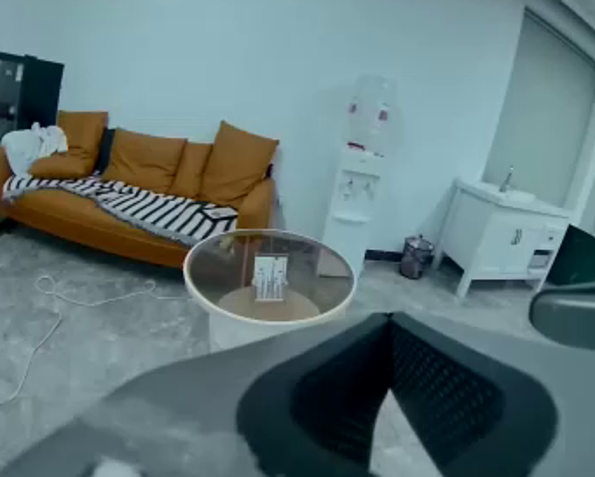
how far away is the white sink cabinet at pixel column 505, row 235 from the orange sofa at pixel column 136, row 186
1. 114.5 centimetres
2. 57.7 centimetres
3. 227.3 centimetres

3

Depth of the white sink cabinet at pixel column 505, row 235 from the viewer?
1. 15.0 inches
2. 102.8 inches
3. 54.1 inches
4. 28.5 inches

3

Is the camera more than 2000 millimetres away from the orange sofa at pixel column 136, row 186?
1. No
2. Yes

1

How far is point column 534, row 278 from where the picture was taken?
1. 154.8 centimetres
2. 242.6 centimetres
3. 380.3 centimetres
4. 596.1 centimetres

1

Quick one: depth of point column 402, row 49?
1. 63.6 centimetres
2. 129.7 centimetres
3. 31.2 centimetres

2

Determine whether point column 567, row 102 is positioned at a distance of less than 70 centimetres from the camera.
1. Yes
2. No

2

